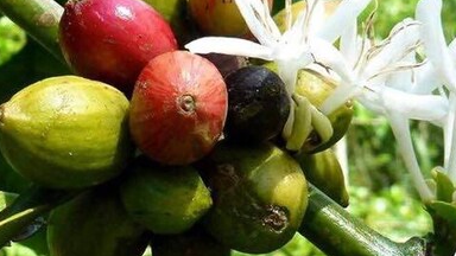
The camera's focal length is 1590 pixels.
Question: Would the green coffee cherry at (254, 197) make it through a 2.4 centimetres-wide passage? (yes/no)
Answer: yes

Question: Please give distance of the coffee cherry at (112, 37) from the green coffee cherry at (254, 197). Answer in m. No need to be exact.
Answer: Straight line: 0.03 metres.

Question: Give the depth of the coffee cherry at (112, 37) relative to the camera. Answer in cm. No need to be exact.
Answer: About 20 centimetres from the camera.

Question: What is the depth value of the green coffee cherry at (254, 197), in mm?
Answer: 196 millimetres or so.

